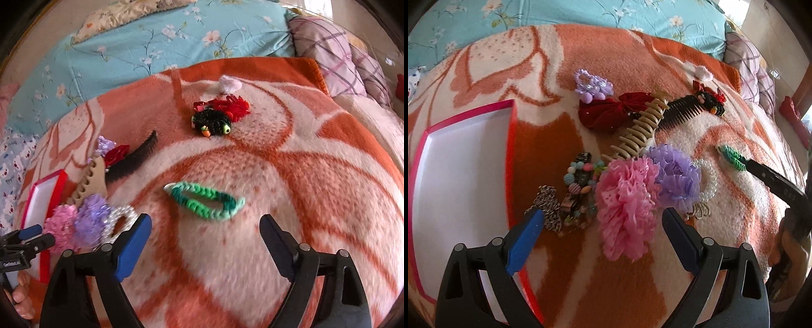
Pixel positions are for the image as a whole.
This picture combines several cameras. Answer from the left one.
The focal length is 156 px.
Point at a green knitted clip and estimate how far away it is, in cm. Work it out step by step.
Position in the image: (204, 199)
Edge pixels: (198, 216), (206, 186)
Apparent span = sqrt((206 - 198)^2 + (216 - 186)^2) = 31 px
Real span ≈ 3.5 cm
Depth = focal length * real span / apparent span = 156 * 3.5 / 31 = 17.6 cm
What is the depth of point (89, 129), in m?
0.385
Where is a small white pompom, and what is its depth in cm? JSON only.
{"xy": [228, 84], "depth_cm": 29.5}
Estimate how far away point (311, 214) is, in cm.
13.5
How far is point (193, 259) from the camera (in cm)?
13.1
